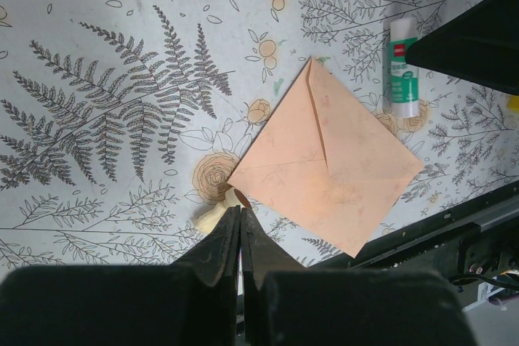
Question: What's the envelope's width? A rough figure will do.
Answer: That'd be about 11 centimetres.

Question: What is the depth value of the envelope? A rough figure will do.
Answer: I'd say 26 centimetres.

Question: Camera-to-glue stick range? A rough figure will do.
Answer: Estimated at 24 centimetres.

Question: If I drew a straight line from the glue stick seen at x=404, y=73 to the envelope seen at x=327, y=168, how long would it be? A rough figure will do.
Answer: They're about 10 centimetres apart.

